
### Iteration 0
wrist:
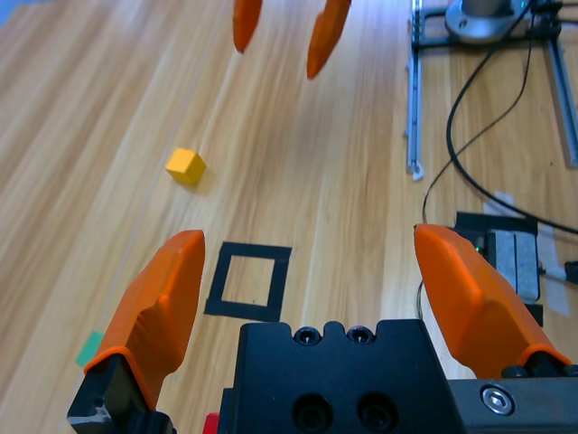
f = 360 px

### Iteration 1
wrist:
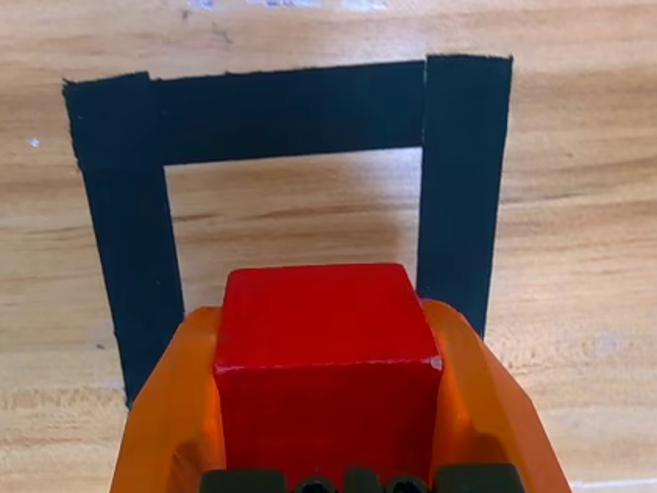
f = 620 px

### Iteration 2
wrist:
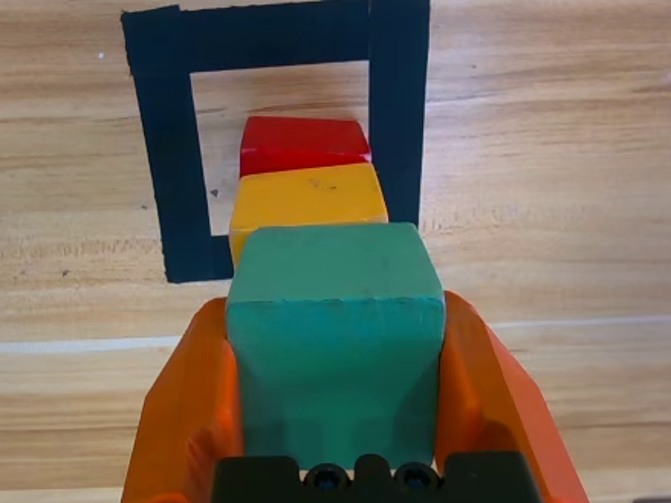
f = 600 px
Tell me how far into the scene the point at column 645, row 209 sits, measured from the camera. 24.2 cm
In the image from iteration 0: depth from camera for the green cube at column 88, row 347 43.5 cm
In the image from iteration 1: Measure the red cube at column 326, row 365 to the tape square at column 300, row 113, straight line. 6.5 cm
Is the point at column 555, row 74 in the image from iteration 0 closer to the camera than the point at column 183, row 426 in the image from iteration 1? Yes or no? no
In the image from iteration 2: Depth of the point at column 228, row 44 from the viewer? 20.6 cm
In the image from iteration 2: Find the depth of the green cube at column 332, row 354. 11.5 cm
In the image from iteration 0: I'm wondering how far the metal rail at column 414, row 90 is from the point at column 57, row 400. 65.8 cm
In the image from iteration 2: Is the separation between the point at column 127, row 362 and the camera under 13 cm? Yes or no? no
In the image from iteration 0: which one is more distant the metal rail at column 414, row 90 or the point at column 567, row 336 the metal rail at column 414, row 90
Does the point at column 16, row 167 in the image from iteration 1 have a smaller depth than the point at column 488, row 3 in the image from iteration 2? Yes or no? yes
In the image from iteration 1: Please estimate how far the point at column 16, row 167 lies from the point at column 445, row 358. 10.8 cm
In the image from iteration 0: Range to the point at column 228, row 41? 71.5 cm
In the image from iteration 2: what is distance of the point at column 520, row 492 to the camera 7.5 cm
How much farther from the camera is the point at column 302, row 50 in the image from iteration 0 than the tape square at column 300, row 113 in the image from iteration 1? 50.5 cm
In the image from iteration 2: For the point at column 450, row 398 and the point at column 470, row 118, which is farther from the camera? the point at column 470, row 118
